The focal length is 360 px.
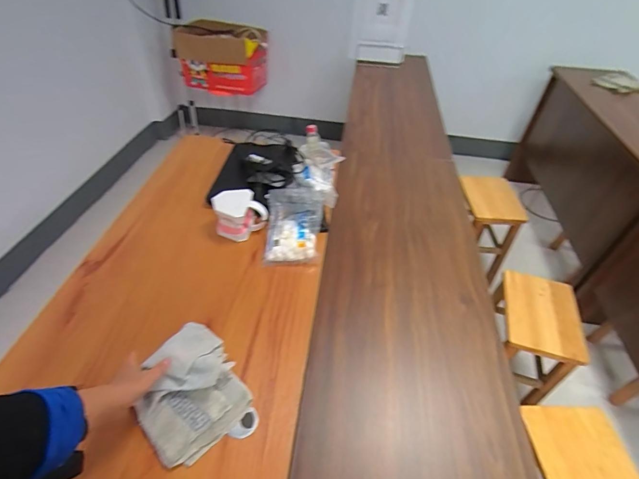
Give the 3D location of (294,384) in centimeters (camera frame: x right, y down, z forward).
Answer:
(-4.8, 27.6, 68.0)

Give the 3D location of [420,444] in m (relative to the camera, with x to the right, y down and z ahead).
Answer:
(0.169, 0.344, 0.603)

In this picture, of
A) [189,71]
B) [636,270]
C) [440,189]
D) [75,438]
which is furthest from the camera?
[189,71]

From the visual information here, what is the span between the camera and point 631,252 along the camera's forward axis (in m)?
1.396

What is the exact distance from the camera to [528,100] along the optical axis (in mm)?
2319

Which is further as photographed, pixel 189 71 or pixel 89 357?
pixel 189 71

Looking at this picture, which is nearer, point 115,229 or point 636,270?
point 115,229

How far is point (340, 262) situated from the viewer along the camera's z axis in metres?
0.889

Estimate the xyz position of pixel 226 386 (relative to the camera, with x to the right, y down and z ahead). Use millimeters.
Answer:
(-173, 275, 665)

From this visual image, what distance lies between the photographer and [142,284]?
0.855 metres

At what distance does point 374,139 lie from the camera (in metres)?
1.338

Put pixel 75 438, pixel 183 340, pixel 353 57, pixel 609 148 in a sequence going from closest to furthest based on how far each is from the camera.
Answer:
pixel 75 438, pixel 183 340, pixel 609 148, pixel 353 57

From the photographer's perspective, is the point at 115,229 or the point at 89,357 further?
the point at 115,229

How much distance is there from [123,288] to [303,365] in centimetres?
46.7

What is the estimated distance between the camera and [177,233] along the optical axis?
3.116ft

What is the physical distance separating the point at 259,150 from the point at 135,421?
819 mm

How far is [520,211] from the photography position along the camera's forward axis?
1635mm

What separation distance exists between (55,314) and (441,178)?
1.141 metres

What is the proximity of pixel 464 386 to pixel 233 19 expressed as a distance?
91.97 inches

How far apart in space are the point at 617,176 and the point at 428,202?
1.011 metres

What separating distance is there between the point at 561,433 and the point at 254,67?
2.244 m

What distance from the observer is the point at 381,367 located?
2.315ft

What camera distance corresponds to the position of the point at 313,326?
775 millimetres
